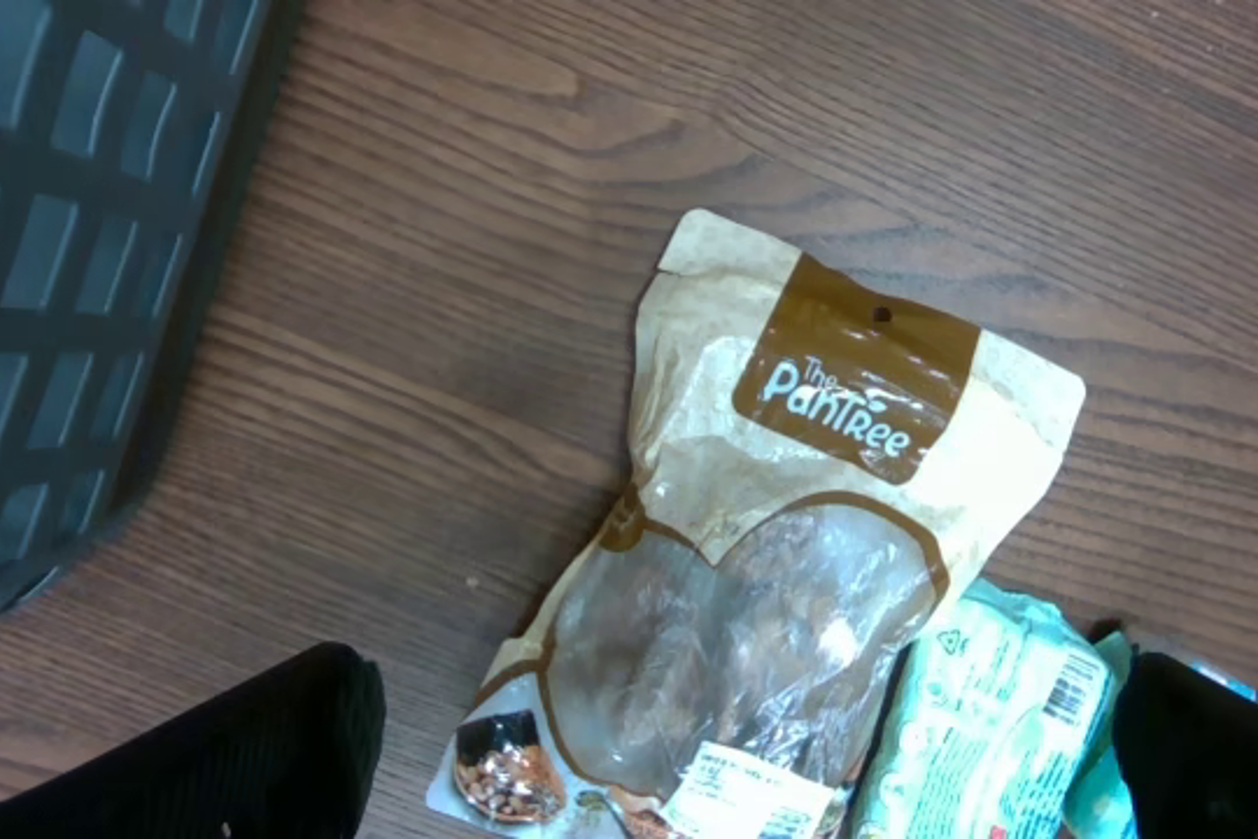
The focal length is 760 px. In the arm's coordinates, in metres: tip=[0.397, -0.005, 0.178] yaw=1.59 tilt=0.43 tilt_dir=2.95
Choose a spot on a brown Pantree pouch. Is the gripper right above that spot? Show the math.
Brown Pantree pouch: pixel (846, 427)
Spot straight below the gripper: (691, 509)
Error right in the image ~ 0.051 m
Error up in the image ~ 0.026 m
Image right, in the arm's axes = (cos(yaw), sin(yaw)) = (cos(1.59), sin(1.59)) = (-0.019, 1.000)
Image up, in the arm's axes = (-sin(yaw), cos(yaw)) = (-1.000, -0.019)
Move = error right * image right + error up * image up = 0.051 * (-0.019, 1.000) + 0.026 * (-1.000, -0.019) = (-0.027, 0.051) m
Target = tip + move = (0.397, -0.005) + (-0.027, 0.051) = (0.370, 0.046) m
Length of the move = sqrt((-0.027)**2 + 0.051**2) = 0.058 m
Lined up (within 0.02 m)? 0.058 >= 0.02, so no
